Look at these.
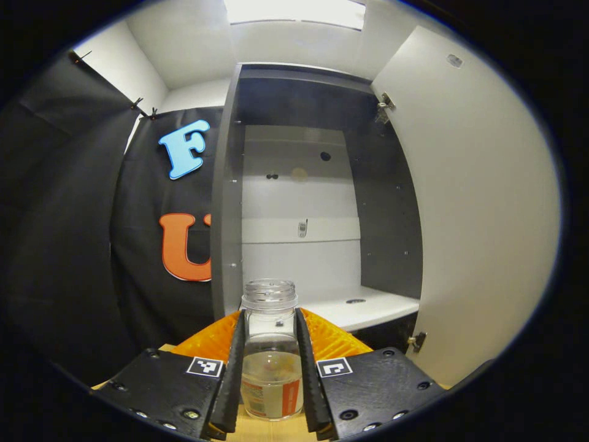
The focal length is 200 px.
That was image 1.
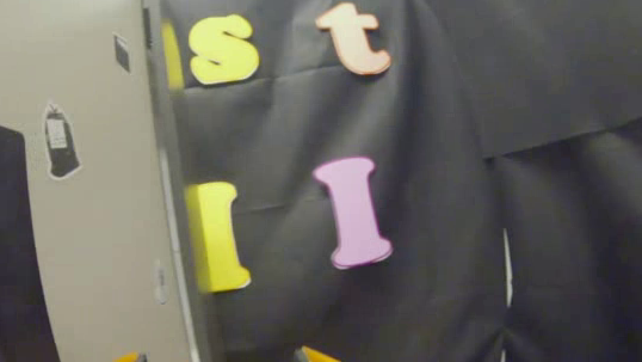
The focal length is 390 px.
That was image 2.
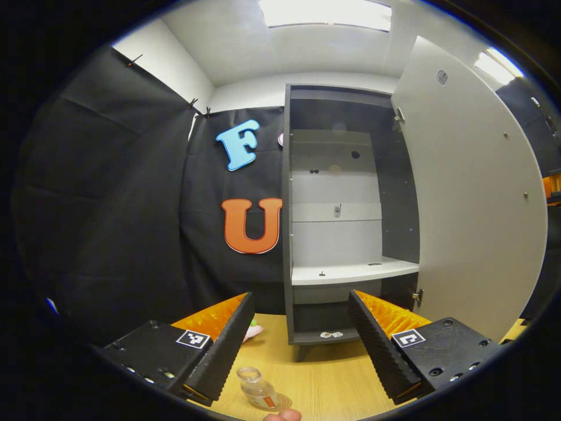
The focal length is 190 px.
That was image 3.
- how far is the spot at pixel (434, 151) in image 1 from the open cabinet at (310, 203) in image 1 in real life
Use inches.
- Approximately 14.2 in
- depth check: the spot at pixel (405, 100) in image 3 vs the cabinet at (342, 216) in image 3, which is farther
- The cabinet at (342, 216) in image 3
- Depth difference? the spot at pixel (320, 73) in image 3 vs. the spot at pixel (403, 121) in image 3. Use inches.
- Approximately 38.2 in
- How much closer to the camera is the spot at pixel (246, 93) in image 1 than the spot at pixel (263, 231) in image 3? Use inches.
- 17.5 in
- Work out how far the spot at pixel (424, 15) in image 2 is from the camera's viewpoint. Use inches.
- Approximately 40.2 in
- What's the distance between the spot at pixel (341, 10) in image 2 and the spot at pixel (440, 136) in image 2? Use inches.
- Approximately 18.6 in
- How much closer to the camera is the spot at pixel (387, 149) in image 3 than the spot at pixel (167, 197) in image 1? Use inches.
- 4.1 in
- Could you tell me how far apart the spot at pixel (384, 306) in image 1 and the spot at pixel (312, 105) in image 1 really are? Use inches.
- Approximately 22.2 in
